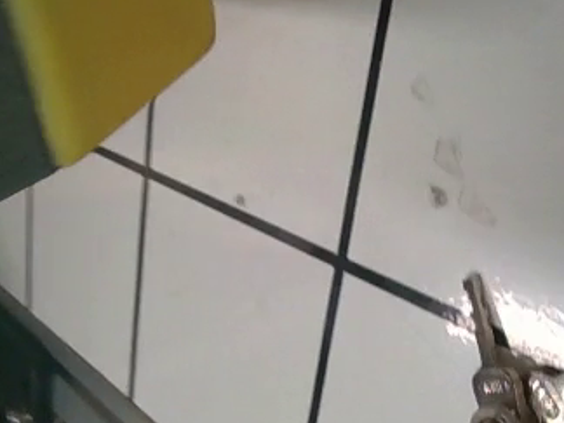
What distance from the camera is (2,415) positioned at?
37.1 cm

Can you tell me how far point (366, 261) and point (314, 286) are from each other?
2.2cm

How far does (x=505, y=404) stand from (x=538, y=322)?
21 millimetres

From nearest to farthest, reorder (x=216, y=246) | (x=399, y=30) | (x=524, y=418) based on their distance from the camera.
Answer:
(x=524, y=418)
(x=399, y=30)
(x=216, y=246)

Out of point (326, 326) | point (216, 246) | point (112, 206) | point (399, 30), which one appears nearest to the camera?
point (399, 30)

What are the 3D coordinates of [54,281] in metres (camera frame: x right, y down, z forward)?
(-0.108, 0.033, 0.328)

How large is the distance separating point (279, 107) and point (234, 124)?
0.021 m

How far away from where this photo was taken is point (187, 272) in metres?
0.246

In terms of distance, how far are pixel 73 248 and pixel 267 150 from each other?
0.138 m

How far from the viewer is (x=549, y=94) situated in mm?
144

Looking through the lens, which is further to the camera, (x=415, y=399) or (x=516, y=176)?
(x=415, y=399)

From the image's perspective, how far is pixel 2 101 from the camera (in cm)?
11.0

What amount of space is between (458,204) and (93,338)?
19.9cm

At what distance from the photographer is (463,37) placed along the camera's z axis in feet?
0.517

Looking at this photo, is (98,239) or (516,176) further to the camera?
(98,239)

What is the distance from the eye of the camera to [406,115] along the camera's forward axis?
171 mm

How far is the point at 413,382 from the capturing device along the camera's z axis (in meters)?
0.175

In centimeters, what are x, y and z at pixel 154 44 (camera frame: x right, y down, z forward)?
(-2.2, -2.9, 12.4)

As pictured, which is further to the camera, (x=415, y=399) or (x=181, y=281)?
(x=181, y=281)

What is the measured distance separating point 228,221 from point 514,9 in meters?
0.113

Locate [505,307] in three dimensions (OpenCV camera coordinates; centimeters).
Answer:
(5.1, 2.2, 15.4)

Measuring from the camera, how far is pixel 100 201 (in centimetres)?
28.8

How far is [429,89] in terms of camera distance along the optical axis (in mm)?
165
